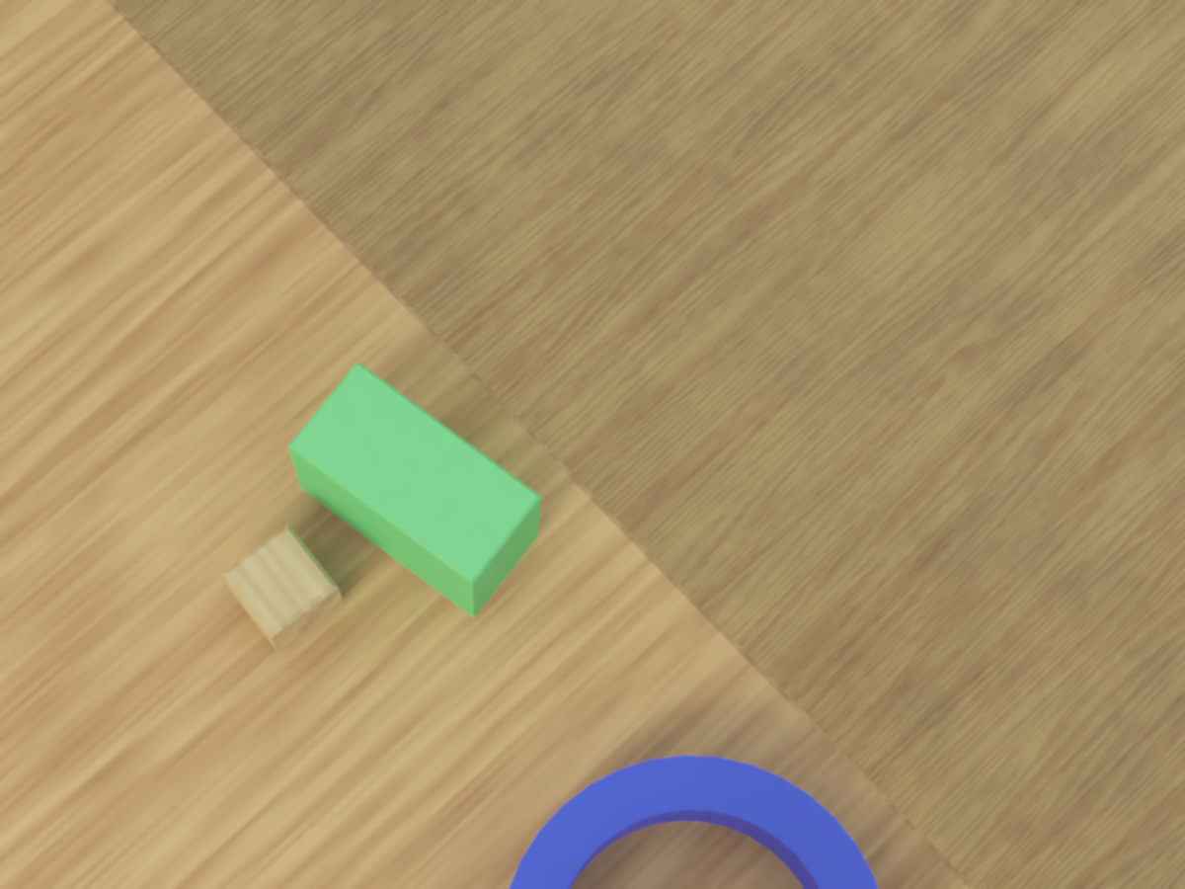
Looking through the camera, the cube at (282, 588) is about 64.8cm away.
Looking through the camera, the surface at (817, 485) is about 134.1cm away.
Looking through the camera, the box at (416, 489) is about 63.4cm away.
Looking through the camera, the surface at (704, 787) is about 63.6cm away.
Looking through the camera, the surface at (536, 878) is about 62.7cm away.
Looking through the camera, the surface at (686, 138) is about 139.8cm away.
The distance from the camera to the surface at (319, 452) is 63.6cm.
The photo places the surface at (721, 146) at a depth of 139.8cm.
